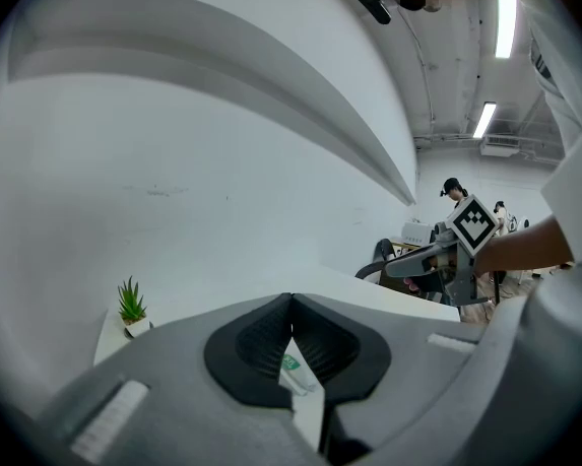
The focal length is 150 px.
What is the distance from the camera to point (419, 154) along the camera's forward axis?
3.223 meters

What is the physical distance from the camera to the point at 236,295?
1.422 ft

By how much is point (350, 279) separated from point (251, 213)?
48.0cm

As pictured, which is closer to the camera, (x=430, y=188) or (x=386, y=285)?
(x=386, y=285)

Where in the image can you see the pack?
(298, 375)

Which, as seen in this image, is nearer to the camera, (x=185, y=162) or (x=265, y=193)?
(x=185, y=162)

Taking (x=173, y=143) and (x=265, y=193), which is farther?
(x=265, y=193)

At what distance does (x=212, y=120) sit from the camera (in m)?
0.328

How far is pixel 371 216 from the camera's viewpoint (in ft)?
4.049

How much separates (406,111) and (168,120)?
3.729 metres

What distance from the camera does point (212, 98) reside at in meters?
0.308

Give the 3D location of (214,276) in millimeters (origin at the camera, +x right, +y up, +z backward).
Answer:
(-223, -131, -419)

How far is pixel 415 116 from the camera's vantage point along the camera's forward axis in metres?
2.053

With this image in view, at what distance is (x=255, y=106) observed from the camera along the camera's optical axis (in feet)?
1.300

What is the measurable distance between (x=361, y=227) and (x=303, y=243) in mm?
647

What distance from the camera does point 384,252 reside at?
1395 mm

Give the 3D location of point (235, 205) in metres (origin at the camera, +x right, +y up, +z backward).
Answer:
(-0.164, 0.079, -0.429)

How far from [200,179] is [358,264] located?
3.936 ft
